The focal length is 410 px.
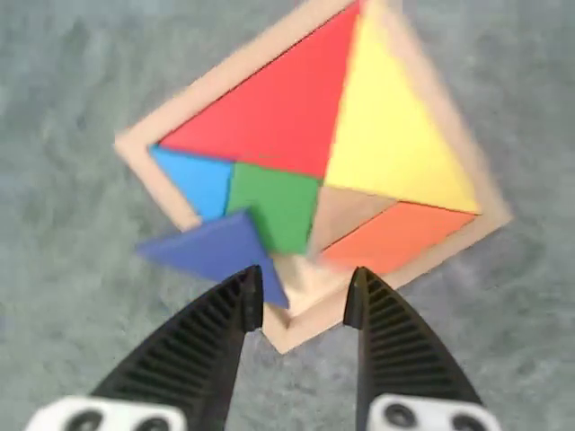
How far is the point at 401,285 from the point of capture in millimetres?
196

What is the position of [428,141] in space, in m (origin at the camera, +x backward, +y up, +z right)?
(-0.174, 0.029, 0.062)

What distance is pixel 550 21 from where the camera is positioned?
0.17 meters

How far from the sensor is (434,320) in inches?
8.07

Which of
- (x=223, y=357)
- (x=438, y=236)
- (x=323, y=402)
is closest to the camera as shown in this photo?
(x=223, y=357)

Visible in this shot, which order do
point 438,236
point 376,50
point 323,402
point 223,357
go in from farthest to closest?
1. point 323,402
2. point 438,236
3. point 376,50
4. point 223,357

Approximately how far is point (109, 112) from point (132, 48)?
2.8 cm

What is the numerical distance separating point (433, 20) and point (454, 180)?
6.7 centimetres

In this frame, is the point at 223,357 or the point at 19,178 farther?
the point at 19,178

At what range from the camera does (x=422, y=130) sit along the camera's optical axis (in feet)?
0.57

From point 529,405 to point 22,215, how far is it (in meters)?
0.27

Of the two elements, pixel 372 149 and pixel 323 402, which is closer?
pixel 372 149

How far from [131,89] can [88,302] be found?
10.2 centimetres

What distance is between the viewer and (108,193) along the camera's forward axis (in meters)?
0.18

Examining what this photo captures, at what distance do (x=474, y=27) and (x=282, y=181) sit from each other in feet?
0.33

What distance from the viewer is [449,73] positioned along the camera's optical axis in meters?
0.17

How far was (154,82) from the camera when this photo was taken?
170 millimetres

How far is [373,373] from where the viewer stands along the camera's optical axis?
0.09 metres

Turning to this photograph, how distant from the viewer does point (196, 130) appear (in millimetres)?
170

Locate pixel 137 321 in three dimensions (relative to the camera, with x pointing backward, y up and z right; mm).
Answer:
(-198, -54, -71)

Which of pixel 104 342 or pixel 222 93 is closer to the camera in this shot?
pixel 222 93

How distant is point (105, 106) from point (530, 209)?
0.20 meters

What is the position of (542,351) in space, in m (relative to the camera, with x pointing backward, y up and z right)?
(-0.212, -0.073, 0.135)
